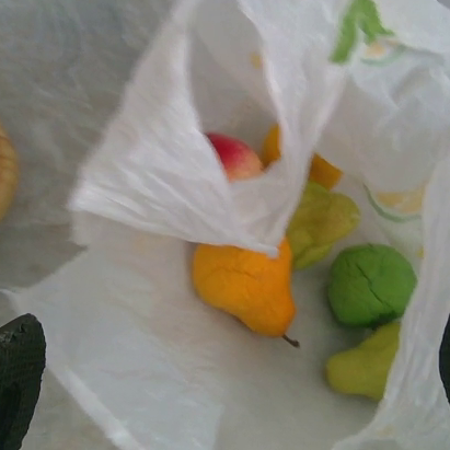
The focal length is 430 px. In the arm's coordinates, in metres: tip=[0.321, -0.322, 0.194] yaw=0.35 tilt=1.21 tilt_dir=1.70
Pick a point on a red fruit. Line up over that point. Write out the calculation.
Red fruit: pixel (241, 162)
Spot straight below the gripper: (63, 445)
Gap right in the picture ≈ 0.074 m
Gap up in the picture ≈ 0.184 m
Picture right, in the arm's axes = (cos(yaw), sin(yaw)) = (cos(0.35), sin(0.35)) = (0.939, 0.343)
Picture up, in the arm's axes = (-sin(yaw), cos(yaw)) = (-0.343, 0.939)
Move = gap right · picture right + gap up · picture up = 0.074 · (0.939, 0.343) + 0.184 · (-0.343, 0.939) = (0.006, 0.198) m
Target = tip + move = (0.321, -0.322) + (0.006, 0.198) = (0.327, -0.124) m
Length of the move = √(0.006² + 0.198²) = 0.198 m
Lined up before moving (within 0.02 m)? 0.198 ≥ 0.02, so no
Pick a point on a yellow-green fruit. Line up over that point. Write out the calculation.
Yellow-green fruit: pixel (355, 372)
Spot straight below the gripper: (63, 445)
Gap right in the picture ≈ 0.187 m
Gap up in the picture ≈ 0.055 m
Picture right, in the arm's axes = (cos(yaw), sin(yaw)) = (cos(0.35), sin(0.35)) = (0.939, 0.343)
Picture up, in the arm's axes = (-sin(yaw), cos(yaw)) = (-0.343, 0.939)
Move = gap right · picture right + gap up · picture up = 0.187 · (0.939, 0.343) + 0.055 · (-0.343, 0.939) = (0.157, 0.116) m
Target = tip + move = (0.321, -0.322) + (0.157, 0.116) = (0.478, -0.206) m
Length of the move = √(0.157² + 0.116²) = 0.195 m
Lined up before moving (within 0.02 m)? 0.195 ≥ 0.02, so no
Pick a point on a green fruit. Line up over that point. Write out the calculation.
Green fruit: pixel (372, 277)
Spot straight below the gripper: (63, 445)
Gap right in the picture ≈ 0.193 m
Gap up in the picture ≈ 0.119 m
Picture right, in the arm's axes = (cos(yaw), sin(yaw)) = (cos(0.35), sin(0.35)) = (0.939, 0.343)
Picture up, in the arm's axes = (-sin(yaw), cos(yaw)) = (-0.343, 0.939)
Move = gap right · picture right + gap up · picture up = 0.193 · (0.939, 0.343) + 0.119 · (-0.343, 0.939) = (0.140, 0.178) m
Target = tip + move = (0.321, -0.322) + (0.140, 0.178) = (0.461, -0.144) m
Length of the move = √(0.140² + 0.178²) = 0.226 m
Lined up before moving (within 0.02 m)? 0.226 ≥ 0.02, so no
